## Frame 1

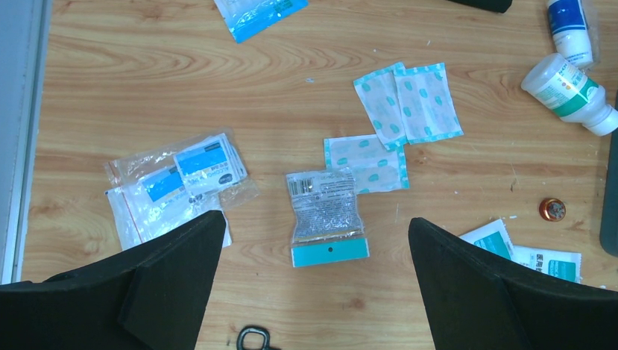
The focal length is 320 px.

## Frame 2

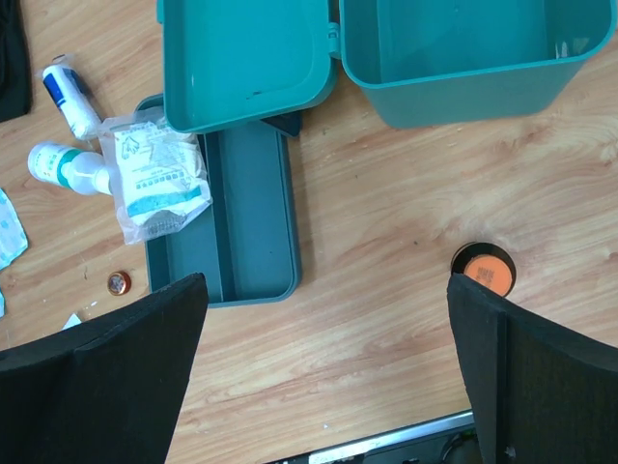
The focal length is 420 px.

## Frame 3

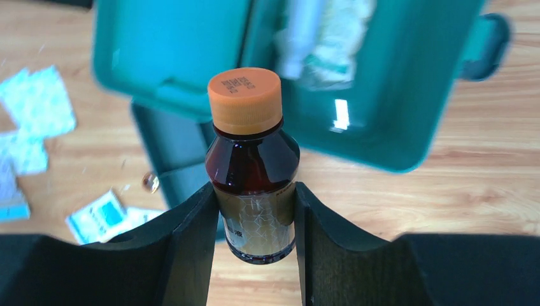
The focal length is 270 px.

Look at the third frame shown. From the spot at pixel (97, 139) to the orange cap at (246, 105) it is 15 inches.
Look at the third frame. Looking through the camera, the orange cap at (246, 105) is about 4 inches away.
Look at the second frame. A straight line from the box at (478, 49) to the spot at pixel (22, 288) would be 22 inches long.
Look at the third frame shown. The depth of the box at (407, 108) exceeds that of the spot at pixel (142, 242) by 7 inches.
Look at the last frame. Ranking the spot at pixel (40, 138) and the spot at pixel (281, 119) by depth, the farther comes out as the spot at pixel (40, 138).
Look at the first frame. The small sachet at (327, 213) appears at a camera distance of 13 inches.
